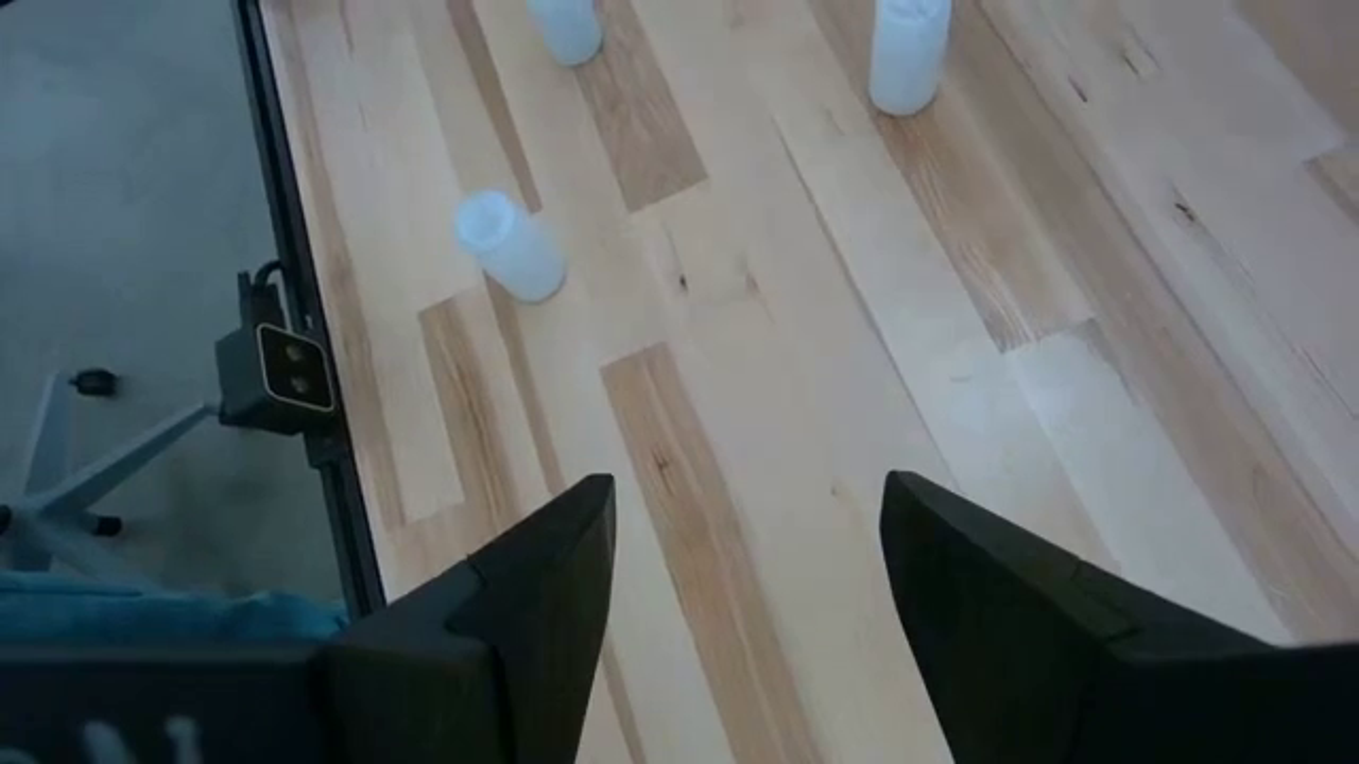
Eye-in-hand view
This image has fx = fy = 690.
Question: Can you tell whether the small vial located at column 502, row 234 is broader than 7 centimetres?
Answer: no

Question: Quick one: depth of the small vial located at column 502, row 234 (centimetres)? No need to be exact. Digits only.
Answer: 31

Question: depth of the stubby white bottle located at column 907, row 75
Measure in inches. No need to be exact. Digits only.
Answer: 13

